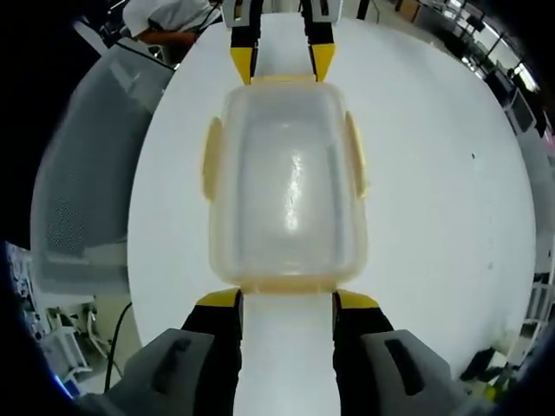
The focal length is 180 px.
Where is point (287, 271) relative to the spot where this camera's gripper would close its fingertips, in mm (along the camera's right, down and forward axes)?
(-9, 7, 52)

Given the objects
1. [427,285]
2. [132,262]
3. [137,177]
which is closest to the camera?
[427,285]

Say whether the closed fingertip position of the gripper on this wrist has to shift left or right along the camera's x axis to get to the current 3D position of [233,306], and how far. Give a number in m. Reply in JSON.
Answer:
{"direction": "left", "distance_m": 0.038}

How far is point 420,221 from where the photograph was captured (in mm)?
181

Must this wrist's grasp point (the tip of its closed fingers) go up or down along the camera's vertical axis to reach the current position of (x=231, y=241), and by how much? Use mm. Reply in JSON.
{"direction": "up", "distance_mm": 23}

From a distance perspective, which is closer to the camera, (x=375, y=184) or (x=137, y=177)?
(x=375, y=184)

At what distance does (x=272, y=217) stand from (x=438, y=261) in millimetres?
221

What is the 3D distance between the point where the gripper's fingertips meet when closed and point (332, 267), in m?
0.063

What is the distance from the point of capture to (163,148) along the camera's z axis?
0.708 ft

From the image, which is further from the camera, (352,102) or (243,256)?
(352,102)

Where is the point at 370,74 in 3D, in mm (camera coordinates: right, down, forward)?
(148, -235, 226)

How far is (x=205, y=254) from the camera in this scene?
186 millimetres

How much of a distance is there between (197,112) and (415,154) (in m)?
0.318

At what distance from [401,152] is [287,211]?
16.9cm

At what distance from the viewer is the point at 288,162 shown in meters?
0.200

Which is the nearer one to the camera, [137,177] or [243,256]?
[243,256]

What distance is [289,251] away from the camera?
0.601 ft

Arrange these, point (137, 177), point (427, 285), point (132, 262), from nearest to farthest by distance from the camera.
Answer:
point (427, 285)
point (132, 262)
point (137, 177)

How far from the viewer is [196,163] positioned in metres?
0.207

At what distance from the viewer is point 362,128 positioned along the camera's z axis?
0.671 feet

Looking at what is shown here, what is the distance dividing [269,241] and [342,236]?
75 millimetres

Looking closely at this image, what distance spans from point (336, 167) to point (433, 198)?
142 millimetres

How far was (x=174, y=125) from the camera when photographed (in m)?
0.222

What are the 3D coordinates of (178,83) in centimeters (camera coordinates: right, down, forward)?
(-20.4, -24.3, 24.5)

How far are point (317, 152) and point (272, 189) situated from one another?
67 millimetres

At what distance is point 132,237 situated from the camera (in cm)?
19.5

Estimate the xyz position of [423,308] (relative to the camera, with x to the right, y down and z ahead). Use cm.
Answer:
(17.9, 12.7, 16.1)
